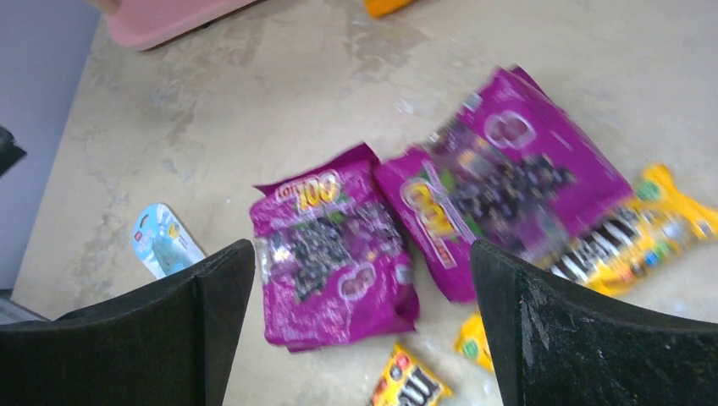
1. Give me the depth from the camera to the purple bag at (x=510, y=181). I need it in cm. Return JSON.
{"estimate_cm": 25}
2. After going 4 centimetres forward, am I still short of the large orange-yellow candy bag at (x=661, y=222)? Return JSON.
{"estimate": true}
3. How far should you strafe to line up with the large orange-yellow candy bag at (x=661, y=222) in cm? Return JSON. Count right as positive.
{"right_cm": 22}
